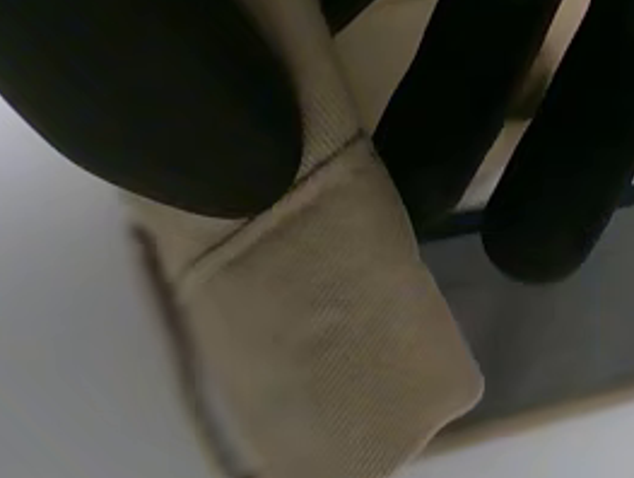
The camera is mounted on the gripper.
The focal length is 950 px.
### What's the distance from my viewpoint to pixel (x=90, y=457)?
17.8 cm

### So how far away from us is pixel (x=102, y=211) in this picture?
18.8 cm

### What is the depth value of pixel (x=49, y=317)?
18.3 cm

